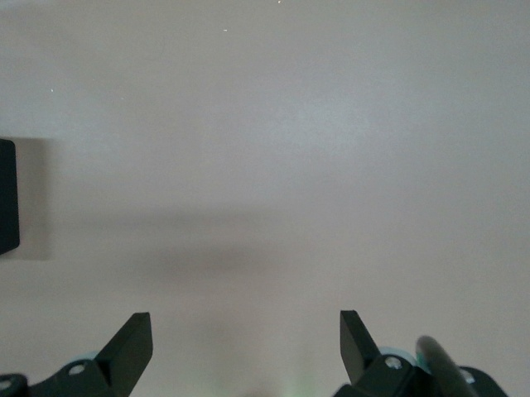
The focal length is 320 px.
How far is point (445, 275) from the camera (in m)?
0.66
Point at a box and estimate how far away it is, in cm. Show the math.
Position in the image: (7, 199)
Opposite edges: (9, 140), (9, 251)
Apparent size = 251 - 140 = 111 px
Physical size: about 22.4 cm
Distance = focal length * physical size / apparent size = 320 * 22.4 / 111 = 64.6 cm
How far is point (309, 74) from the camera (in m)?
0.62
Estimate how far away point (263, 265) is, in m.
0.67
